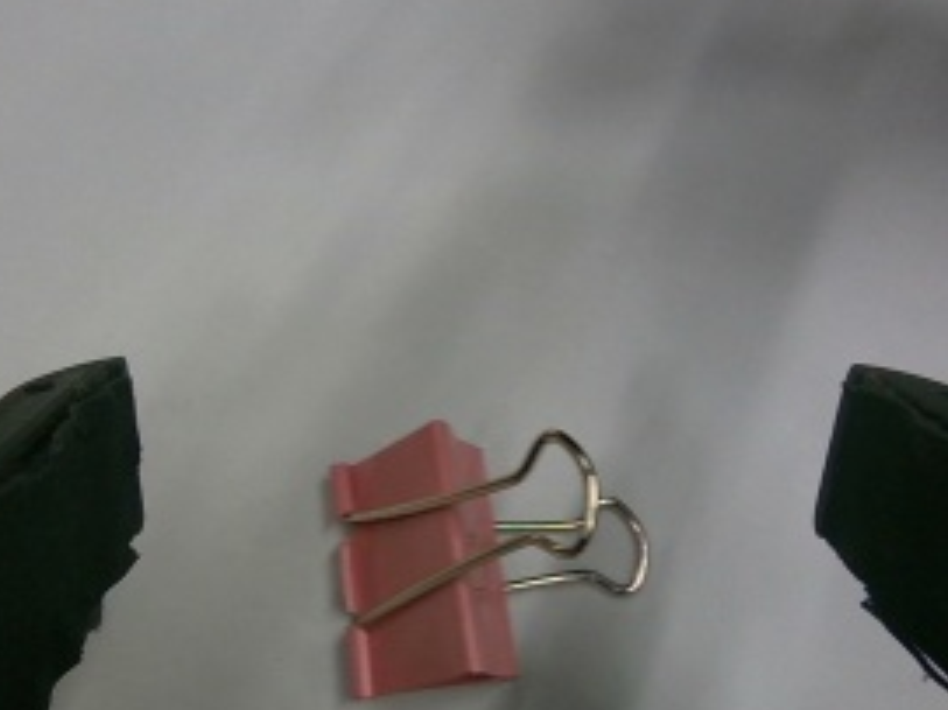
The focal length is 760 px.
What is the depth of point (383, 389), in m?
0.16
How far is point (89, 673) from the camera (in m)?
0.13
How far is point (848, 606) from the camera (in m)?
0.14
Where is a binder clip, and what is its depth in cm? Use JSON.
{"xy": [428, 543], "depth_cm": 12.6}
